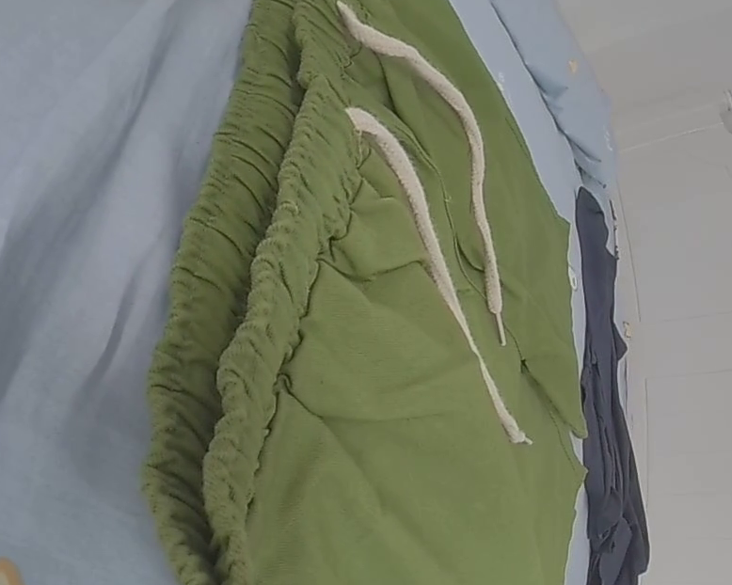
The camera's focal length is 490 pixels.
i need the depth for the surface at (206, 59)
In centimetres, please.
15.9cm

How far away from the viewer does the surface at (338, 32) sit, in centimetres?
18.8cm

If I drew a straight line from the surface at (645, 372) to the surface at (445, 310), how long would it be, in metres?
1.062m

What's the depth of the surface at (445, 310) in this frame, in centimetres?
17.7cm

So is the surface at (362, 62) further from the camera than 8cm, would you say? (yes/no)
Yes

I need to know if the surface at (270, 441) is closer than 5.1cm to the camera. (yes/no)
No

